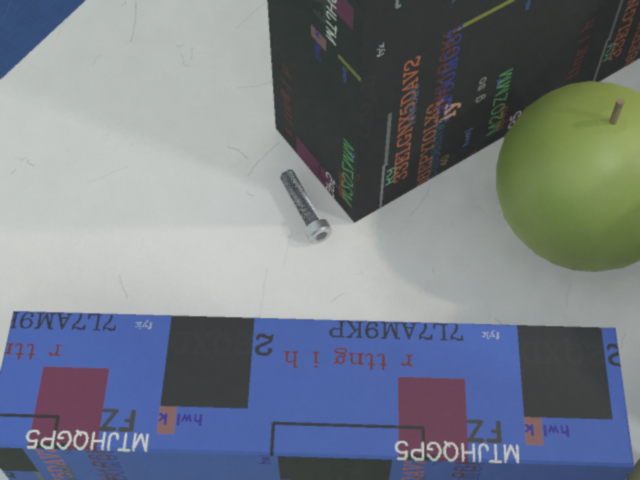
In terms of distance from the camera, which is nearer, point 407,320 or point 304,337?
point 304,337

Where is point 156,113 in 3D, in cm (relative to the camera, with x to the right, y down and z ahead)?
(-6.5, -5.0, 40.6)

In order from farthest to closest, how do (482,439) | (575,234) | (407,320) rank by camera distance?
(407,320) → (575,234) → (482,439)

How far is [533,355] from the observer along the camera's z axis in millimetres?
307

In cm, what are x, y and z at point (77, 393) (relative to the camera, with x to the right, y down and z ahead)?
(-7.1, 4.5, 30.1)

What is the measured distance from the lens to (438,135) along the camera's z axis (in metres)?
0.365

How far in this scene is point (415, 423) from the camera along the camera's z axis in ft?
0.969

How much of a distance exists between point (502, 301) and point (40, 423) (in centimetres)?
16.1

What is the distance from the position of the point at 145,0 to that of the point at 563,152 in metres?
0.204

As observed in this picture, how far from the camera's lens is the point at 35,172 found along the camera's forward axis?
1.282 feet

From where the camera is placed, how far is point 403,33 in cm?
30.5

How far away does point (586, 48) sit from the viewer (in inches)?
15.11

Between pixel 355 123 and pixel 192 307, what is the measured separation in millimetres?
88

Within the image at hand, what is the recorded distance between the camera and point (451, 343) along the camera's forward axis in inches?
12.16

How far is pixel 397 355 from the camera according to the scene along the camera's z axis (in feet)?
1.006

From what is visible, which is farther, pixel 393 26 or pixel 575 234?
pixel 575 234

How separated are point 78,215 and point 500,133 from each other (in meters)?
0.162

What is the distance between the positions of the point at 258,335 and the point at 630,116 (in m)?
0.137

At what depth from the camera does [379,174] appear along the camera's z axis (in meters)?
0.361

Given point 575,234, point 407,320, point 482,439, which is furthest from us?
point 407,320

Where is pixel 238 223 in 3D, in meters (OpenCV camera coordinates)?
(-0.030, -0.006, 0.378)

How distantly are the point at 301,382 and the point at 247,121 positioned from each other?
0.447 feet
